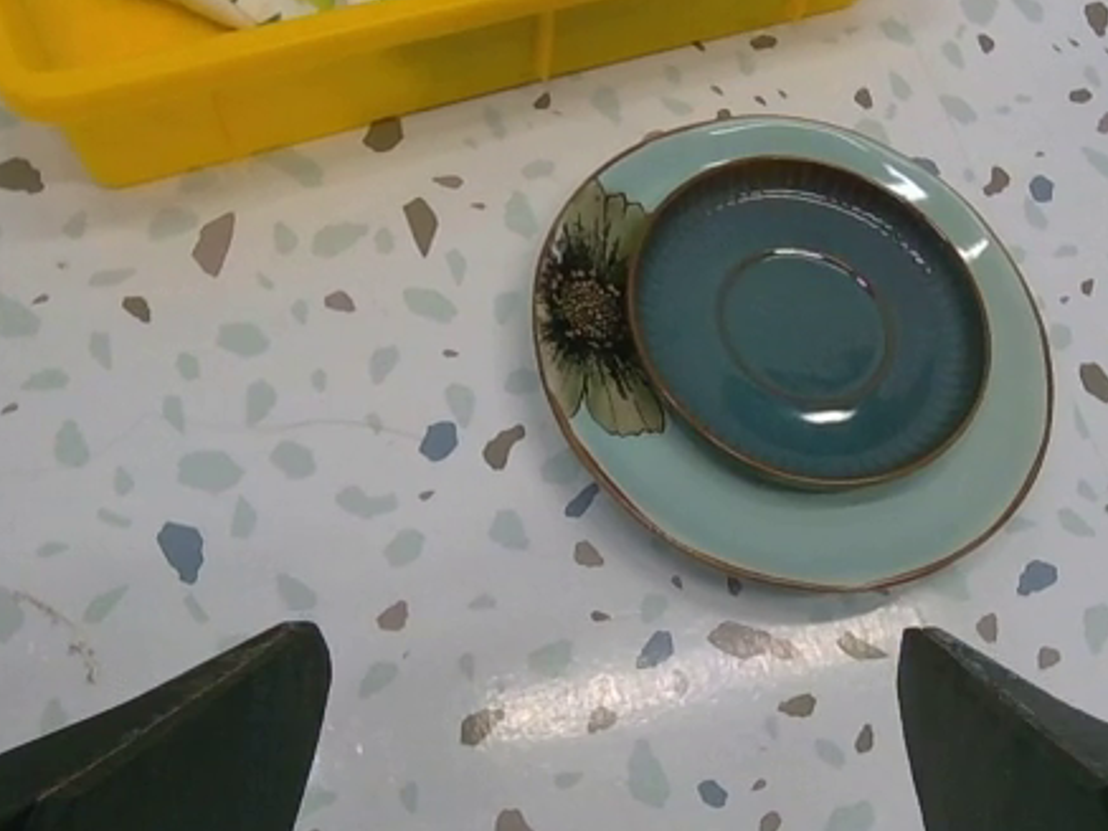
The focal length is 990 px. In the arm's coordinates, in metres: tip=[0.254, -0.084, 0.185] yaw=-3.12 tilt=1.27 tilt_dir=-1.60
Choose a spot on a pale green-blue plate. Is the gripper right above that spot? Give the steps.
Pale green-blue plate: pixel (901, 502)
Where the gripper would land: (540, 790)
Gap right in the picture ≈ 0.121 m
Gap up in the picture ≈ 0.097 m
Picture right, in the arm's axes = (cos(yaw), sin(yaw)) = (cos(-3.12), sin(-3.12)) = (-1.000, -0.022)
Picture up, in the arm's axes = (-sin(yaw), cos(yaw)) = (0.022, -1.000)
Move = gap right × picture right + gap up × picture up = 0.121 × (-1.000, -0.022) + 0.097 × (0.022, -1.000) = (-0.119, -0.100) m
New position = tip + move = (0.254, -0.084) + (-0.119, -0.100) = (0.135, -0.184) m
Distance to move = √((-0.119)² + (-0.100)²) = 0.155 m
Lined up (within 0.02 m)? 0.155 ≥ 0.02, so no
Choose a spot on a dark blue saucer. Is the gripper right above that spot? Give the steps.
Dark blue saucer: pixel (810, 323)
Where the gripper would land: (540, 790)
Gap right in the picture ≈ 0.093 m
Gap up in the picture ≈ 0.170 m
Picture right, in the arm's axes = (cos(yaw), sin(yaw)) = (cos(-3.12), sin(-3.12)) = (-1.000, -0.022)
Picture up, in the arm's axes = (-sin(yaw), cos(yaw)) = (0.022, -1.000)
Move = gap right × picture right + gap up × picture up = 0.093 × (-1.000, -0.022) + 0.170 × (0.022, -1.000) = (-0.089, -0.172) m
New position = tip + move = (0.254, -0.084) + (-0.089, -0.172) = (0.165, -0.256) m
Distance to move = √((-0.089)² + (-0.172)²) = 0.194 m
Lined up (within 0.02 m)? 0.194 ≥ 0.02, so no
